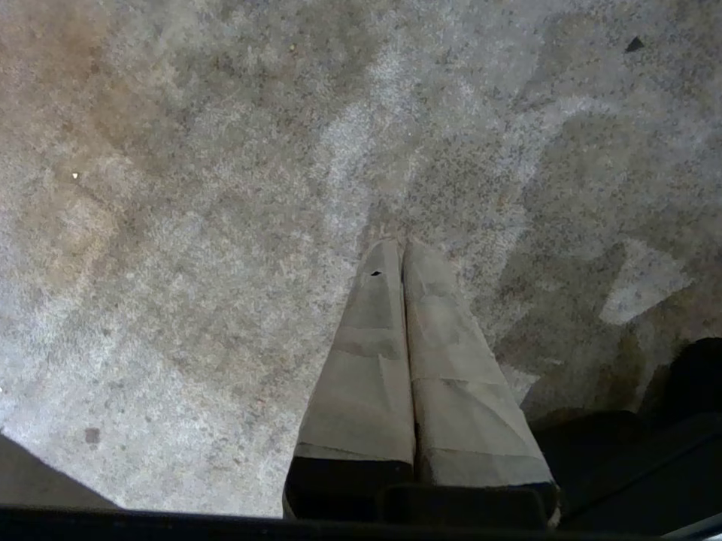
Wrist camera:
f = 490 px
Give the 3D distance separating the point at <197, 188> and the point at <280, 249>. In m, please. about 0.097 meters
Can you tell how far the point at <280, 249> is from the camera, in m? about 0.473 meters
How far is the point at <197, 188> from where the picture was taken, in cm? about 45.9 centimeters
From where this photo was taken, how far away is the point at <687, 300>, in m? about 0.472 meters
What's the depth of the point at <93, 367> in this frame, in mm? about 521 millimeters
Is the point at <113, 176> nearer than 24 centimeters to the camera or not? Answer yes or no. no
